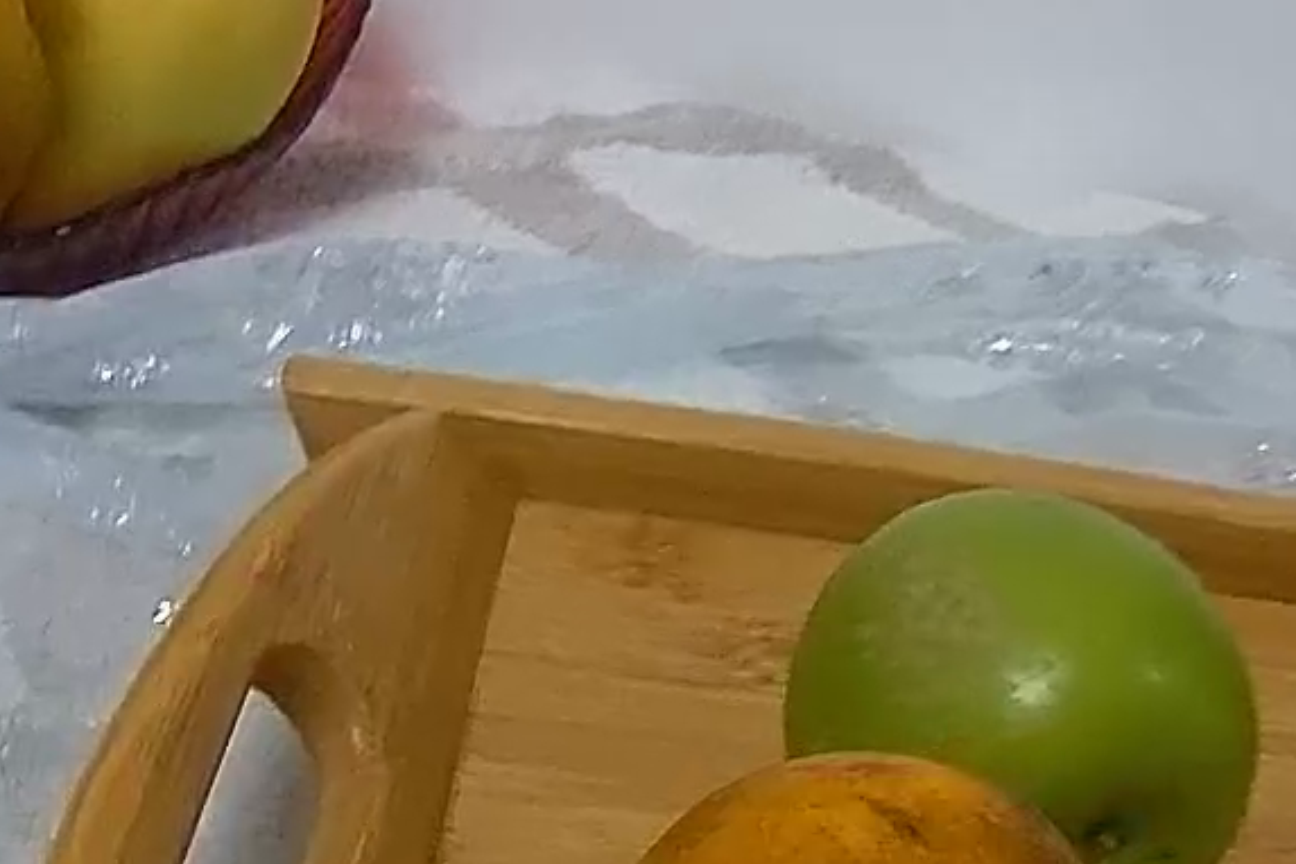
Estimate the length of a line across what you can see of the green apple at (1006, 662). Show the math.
Physical span ≈ 5.9 cm
Edge pixels: (832, 573), (1251, 788)
Apparent span = √((1251 - 832)² + (788 - 573)²) = 471 px
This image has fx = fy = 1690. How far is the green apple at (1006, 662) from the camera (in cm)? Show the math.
Depth = focal length × physical span / apparent span = 1690 × 5.9 / 471 = 21.2 cm
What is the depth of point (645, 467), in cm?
29.0
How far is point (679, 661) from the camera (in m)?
0.27
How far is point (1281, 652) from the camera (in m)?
0.30
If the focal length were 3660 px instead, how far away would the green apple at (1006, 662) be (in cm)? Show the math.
Depth = focal length × physical span / apparent span = 3660 × 5.9 / 471 = 45.8 cm
